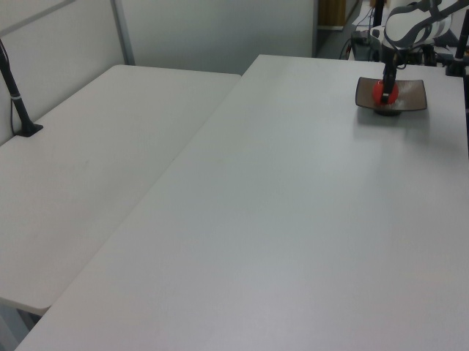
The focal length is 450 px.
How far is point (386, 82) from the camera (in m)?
1.332
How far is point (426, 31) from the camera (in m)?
1.143
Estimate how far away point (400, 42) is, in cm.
115.5
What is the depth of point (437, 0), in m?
1.040
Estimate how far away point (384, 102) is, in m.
1.402
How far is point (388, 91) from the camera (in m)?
1.352
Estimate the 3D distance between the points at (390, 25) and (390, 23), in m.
0.007
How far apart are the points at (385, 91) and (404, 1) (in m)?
0.264
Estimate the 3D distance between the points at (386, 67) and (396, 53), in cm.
6.5
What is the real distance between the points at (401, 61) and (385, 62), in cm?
4.5
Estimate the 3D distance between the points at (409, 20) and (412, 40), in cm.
5.7
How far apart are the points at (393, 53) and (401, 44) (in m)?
0.150
